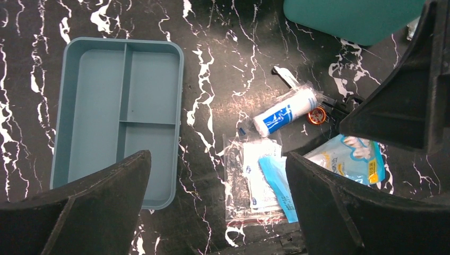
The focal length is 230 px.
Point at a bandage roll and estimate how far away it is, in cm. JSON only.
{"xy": [297, 104], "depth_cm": 29.0}
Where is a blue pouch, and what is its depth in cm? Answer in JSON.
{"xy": [272, 164], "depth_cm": 28.7}
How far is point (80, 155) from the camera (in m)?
0.31
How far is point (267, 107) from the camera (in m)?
0.32
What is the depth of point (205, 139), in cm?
31.8
